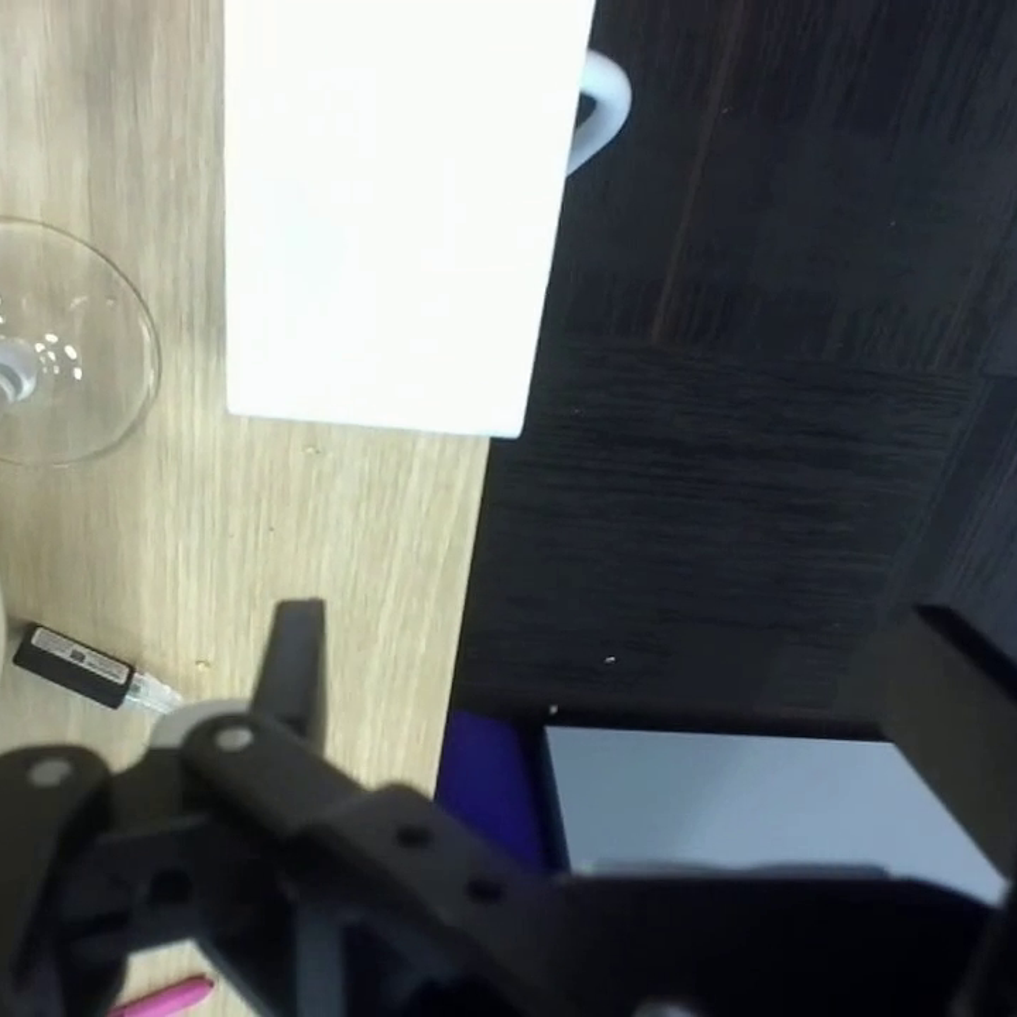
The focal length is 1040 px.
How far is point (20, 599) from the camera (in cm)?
35.8
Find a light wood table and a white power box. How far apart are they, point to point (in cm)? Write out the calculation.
Light wood table: at (363, 564), depth ~ 35.1 cm
White power box: at (393, 213), depth ~ 22.7 cm
Offset in the image plane ~ 8.4 cm
Depth offset = 35.1 - 22.7 = 12.4 cm
Straight-line distance = sqrt(offset in the image plane**2 + depth offset**2) = sqrt(8.4**2 + 12.4**2) = 15.0 cm
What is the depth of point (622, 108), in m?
0.262
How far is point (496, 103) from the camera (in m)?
0.213
